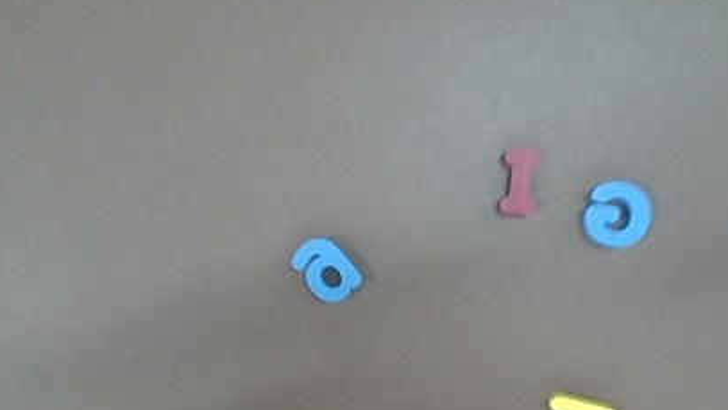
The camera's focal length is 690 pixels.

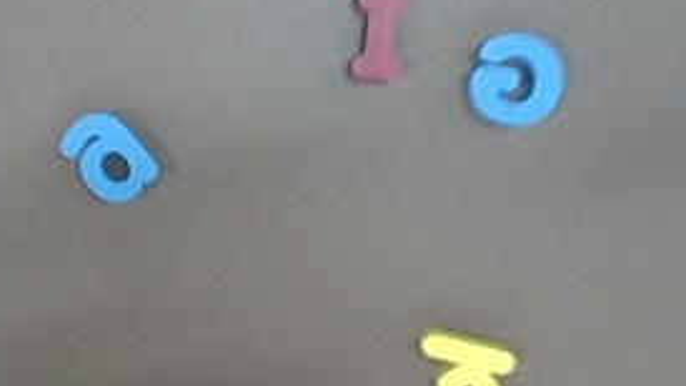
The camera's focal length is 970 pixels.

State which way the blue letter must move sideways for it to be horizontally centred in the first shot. left
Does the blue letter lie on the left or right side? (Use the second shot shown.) right
